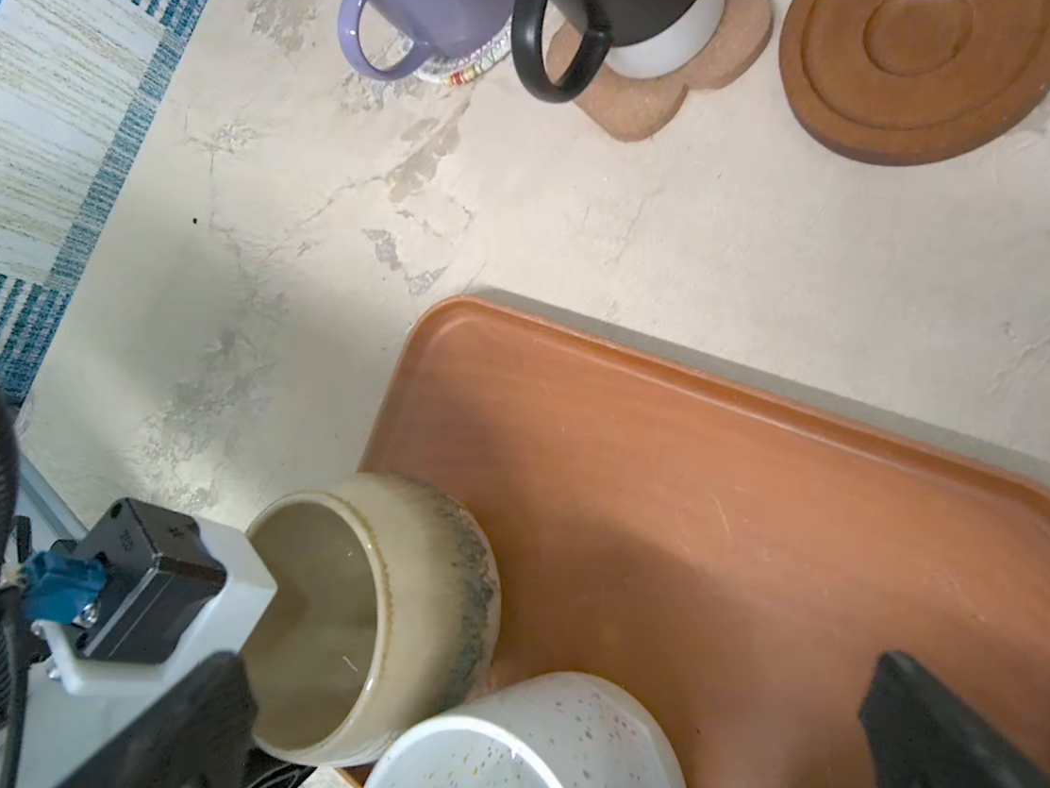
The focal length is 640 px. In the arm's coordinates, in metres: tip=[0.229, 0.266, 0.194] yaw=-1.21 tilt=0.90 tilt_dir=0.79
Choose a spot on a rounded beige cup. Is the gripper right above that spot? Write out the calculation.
Rounded beige cup: at (419, 611)
Spot straight below the gripper: (763, 615)
Gap right in the image ≈ -0.103 m
Gap up in the image ≈ 0.004 m
Image right, in the arm's axes = (cos(yaw), sin(yaw)) = (cos(-1.21), sin(-1.21)) = (0.353, -0.936)
Image up, in the arm's axes = (-sin(yaw), cos(yaw)) = (0.936, 0.353)
Move = gap right × image right + gap up × image up = -0.103 × (0.353, -0.936) + 0.004 × (0.936, 0.353) = (-0.033, 0.098) m
Goal = tip + move = (0.229, 0.266) + (-0.033, 0.098) = (0.196, 0.364) m
Length of the move = √((-0.033)² + 0.098²) = 0.103 m
Lined up (within 0.02 m)? 0.103 ≥ 0.02, so no
